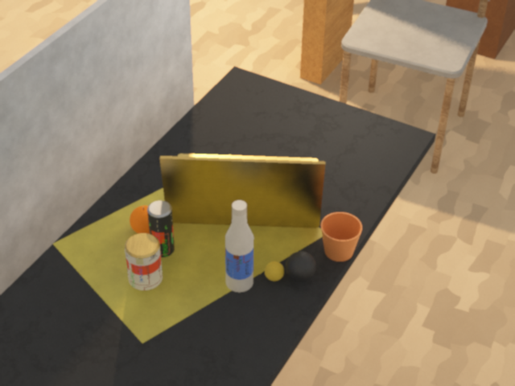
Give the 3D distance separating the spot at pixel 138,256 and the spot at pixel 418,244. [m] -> 1.49
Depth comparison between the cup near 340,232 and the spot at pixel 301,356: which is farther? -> spot at pixel 301,356
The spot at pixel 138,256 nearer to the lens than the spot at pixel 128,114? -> yes
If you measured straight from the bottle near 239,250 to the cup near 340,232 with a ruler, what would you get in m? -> 0.30
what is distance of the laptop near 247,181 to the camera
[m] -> 2.04
